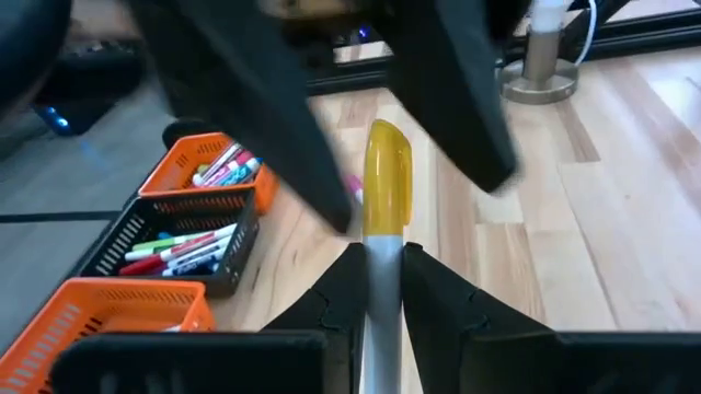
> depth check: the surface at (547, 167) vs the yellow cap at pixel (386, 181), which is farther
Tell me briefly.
That would be the surface at (547, 167).
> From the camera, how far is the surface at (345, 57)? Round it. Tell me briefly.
I'd estimate 68 cm.
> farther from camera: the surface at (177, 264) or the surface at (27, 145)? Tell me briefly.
The surface at (27, 145), I'd say.
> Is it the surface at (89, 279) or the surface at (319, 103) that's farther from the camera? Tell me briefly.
The surface at (319, 103) is the farther one.
